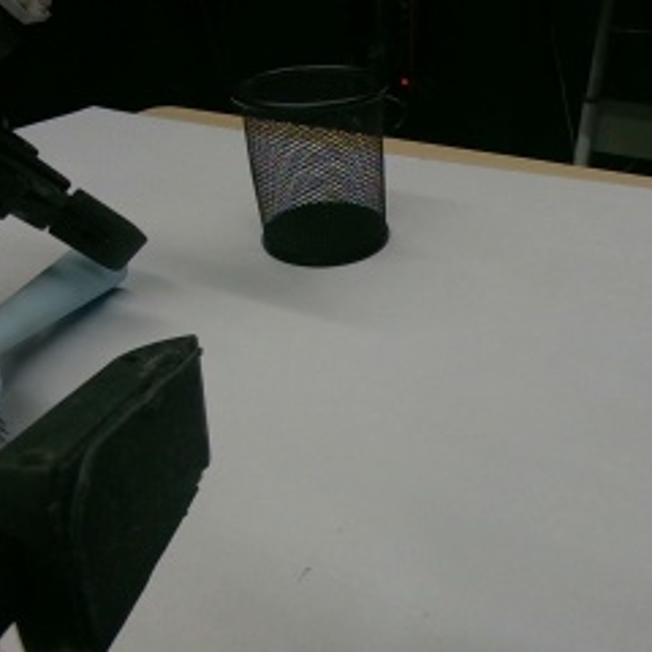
Along its longest axis, how long is the cup near [316, 164]? ~0.128 metres.
How wide is the cup near [316, 164], so I know how far to open the claw? ~0.077 metres.
If I drew a straight line from the cup near [316, 164] to the brush handle near [85, 278], how long would it be? ~0.135 metres.
